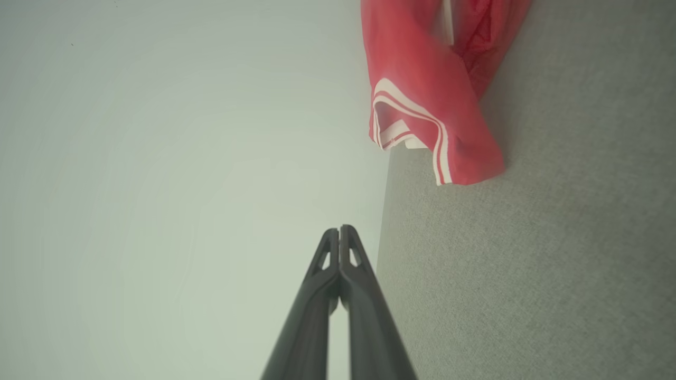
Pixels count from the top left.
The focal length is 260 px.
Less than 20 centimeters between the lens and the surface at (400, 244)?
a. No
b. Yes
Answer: a. No
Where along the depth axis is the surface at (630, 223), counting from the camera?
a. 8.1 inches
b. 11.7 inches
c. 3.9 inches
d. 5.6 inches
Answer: c. 3.9 inches
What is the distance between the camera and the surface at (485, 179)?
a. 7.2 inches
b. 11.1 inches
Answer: a. 7.2 inches
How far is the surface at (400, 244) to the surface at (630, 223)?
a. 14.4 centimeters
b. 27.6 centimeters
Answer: b. 27.6 centimeters
